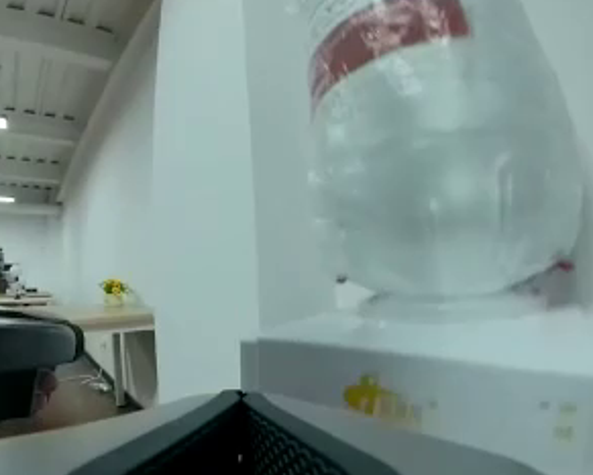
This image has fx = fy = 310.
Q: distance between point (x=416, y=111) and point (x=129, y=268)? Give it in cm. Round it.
Approx. 177 cm.

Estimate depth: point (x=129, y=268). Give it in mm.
Approx. 1614 mm.

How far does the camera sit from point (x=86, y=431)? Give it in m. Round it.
Approx. 0.07 m.

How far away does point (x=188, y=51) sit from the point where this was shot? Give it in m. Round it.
Approx. 0.81 m.

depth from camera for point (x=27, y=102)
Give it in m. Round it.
Approx. 2.42 m.

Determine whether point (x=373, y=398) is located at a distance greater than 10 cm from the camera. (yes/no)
Yes.

